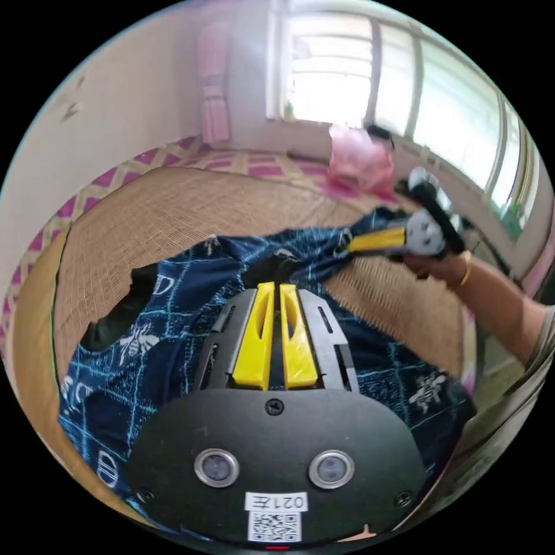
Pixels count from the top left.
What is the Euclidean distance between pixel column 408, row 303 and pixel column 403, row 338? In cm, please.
approx. 9 centimeters
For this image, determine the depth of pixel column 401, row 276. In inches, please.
approx. 13 inches
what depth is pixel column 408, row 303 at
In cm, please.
approx. 28 centimeters
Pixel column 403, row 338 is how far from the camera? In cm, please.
approx. 24 centimeters
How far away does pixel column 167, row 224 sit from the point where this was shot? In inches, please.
approx. 16 inches
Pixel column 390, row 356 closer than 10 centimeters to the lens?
nope
